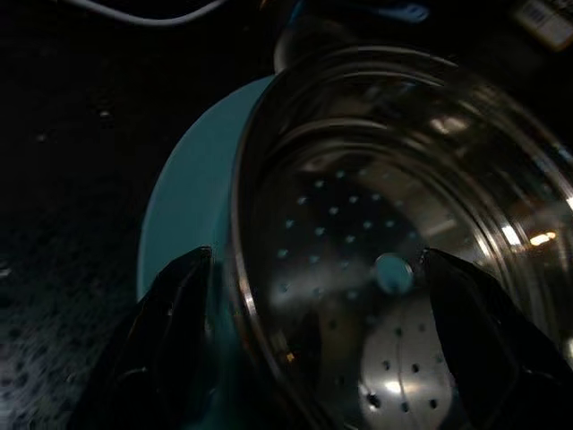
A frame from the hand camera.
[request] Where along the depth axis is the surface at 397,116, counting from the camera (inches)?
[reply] 7.0 inches
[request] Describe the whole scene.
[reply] A shiny steel bowl with holes in its base sits between two black gripper fingers, with a teal plate beneath or behind it. They are over a dark speckled surface in dim light. A pale cable and a few partly visible objects are along the top edge.
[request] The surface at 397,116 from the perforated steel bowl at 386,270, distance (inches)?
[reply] 3.0 inches
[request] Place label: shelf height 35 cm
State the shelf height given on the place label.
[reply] 35 cm
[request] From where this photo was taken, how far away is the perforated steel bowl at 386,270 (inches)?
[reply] 6.5 inches
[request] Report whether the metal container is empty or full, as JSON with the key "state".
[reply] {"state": "empty"}
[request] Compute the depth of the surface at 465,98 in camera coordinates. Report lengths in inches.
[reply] 7.8 inches
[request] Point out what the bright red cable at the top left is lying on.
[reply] The cable is white, not red; it lies on a dark surface.
